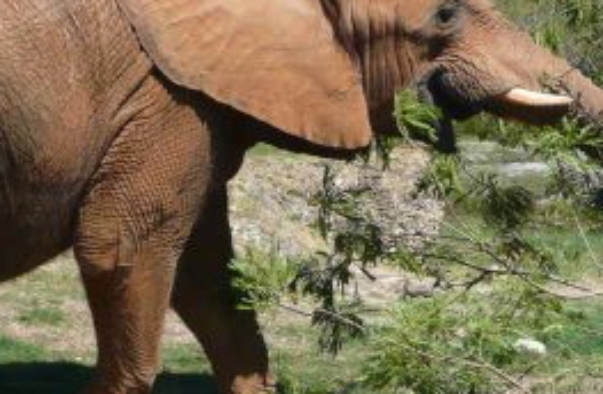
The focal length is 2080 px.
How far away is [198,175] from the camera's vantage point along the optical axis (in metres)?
10.1

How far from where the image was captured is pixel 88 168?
9.86 m

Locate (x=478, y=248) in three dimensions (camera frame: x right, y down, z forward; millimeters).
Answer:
(871, 255, 10256)

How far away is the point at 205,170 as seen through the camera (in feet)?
33.3

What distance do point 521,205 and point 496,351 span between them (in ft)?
3.69

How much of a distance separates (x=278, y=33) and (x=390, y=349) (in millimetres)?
1857

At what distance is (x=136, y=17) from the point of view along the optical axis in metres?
9.97

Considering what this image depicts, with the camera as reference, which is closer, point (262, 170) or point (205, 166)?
point (205, 166)

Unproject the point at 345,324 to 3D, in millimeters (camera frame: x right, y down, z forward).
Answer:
(224, 654, 10723)

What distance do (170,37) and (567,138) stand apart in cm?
197

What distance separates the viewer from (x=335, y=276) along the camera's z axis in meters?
11.1

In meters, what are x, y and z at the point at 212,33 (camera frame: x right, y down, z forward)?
(-0.44, -0.80, 10.18)

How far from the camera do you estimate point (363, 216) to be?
10.9 meters

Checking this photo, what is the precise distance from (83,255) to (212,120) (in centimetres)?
90

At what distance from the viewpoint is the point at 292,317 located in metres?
14.2

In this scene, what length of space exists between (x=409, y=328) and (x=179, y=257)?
1778 mm

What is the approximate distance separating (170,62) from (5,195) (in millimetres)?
1018

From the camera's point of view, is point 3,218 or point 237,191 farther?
point 237,191

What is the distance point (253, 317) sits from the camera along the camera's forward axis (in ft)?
36.1

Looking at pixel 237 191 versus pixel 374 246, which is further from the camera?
pixel 237 191

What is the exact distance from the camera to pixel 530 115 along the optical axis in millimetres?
10486
